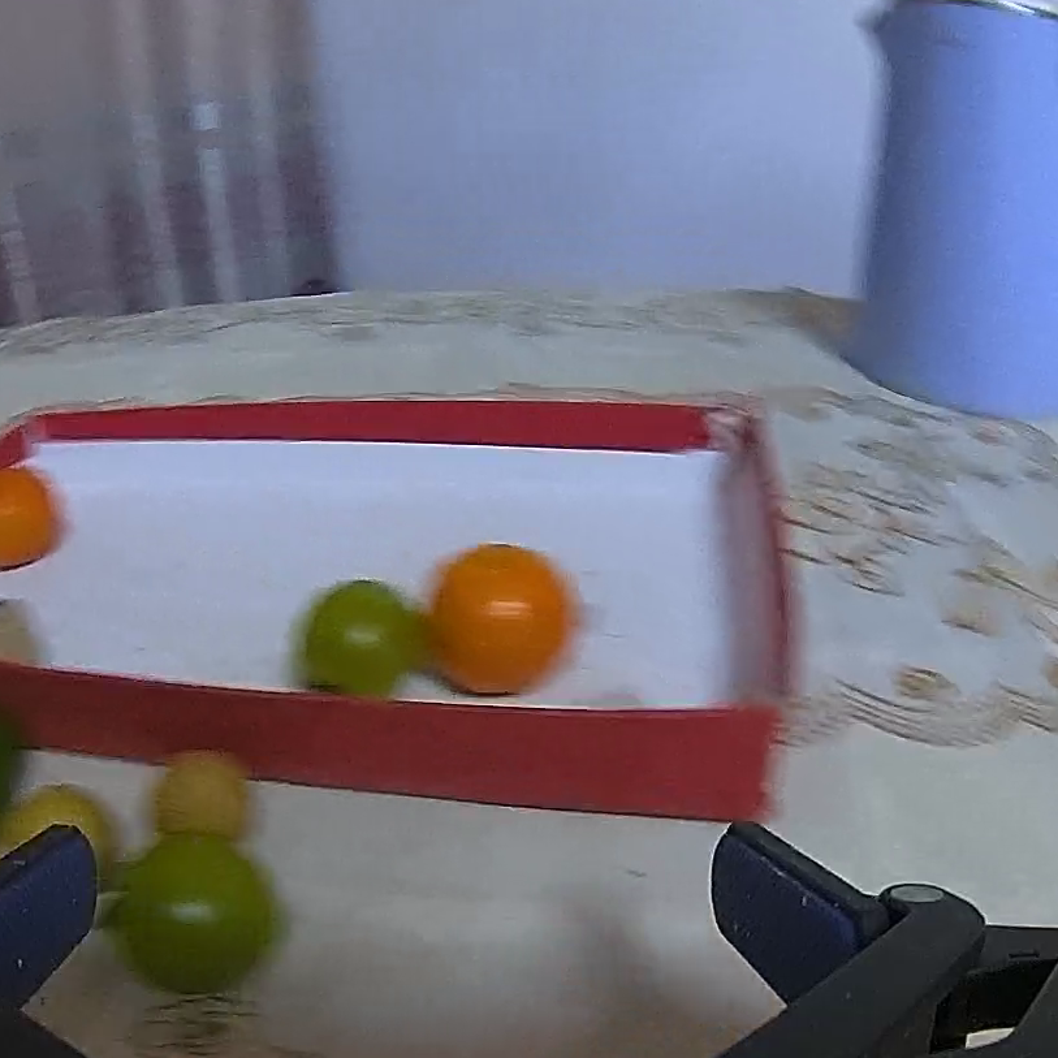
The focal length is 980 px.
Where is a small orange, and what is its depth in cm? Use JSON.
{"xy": [497, 601], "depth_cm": 25.5}
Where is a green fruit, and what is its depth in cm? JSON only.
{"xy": [194, 919], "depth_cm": 17.7}
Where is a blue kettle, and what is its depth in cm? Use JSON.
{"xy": [989, 297], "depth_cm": 42.1}
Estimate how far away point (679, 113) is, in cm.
102.2
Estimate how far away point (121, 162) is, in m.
1.13
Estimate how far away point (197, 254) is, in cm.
127.7
